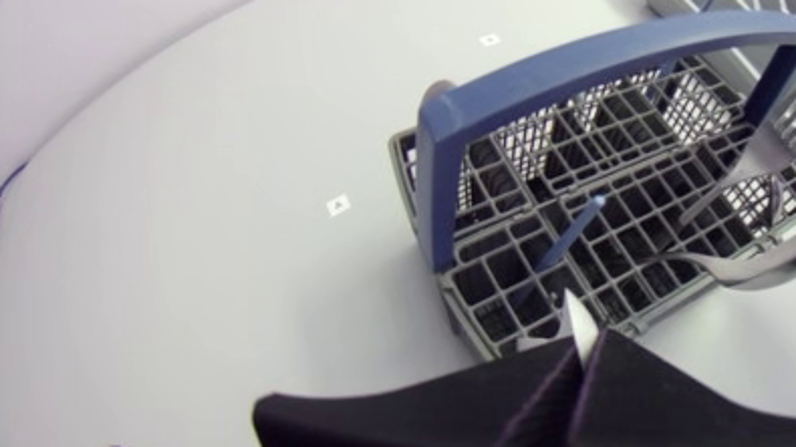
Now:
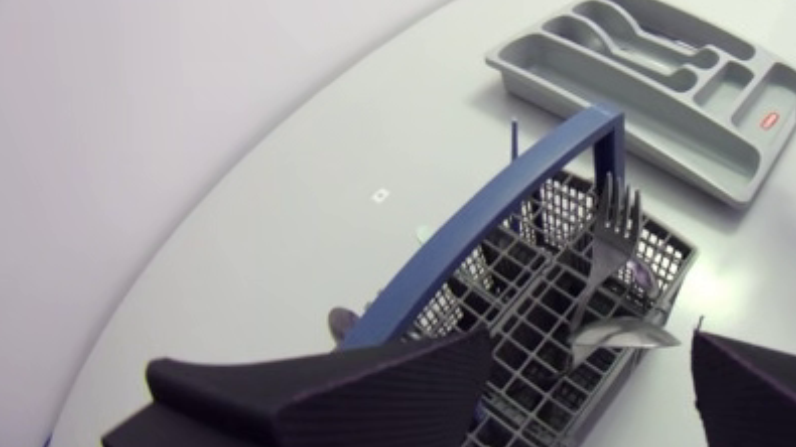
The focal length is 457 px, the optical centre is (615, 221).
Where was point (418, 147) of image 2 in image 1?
[542, 14]
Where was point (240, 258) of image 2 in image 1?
[314, 45]
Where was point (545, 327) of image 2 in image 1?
[659, 205]
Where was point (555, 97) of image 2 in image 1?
hidden
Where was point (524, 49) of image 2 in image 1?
out of view
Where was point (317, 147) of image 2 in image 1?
out of view
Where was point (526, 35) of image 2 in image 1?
out of view
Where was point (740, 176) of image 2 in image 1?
out of view
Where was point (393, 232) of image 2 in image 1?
hidden
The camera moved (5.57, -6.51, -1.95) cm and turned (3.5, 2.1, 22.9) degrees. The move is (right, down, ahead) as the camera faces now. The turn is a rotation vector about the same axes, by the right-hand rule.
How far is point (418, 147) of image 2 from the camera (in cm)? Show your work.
Same point in image 1: (542, 14)
Lens distortion: too large to triangulate
Depth by eye ≈ 50.6 cm
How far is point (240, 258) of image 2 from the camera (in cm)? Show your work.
Same point in image 1: (314, 45)
Lens distortion: too large to triangulate
Depth by eye ≈ 39.6 cm
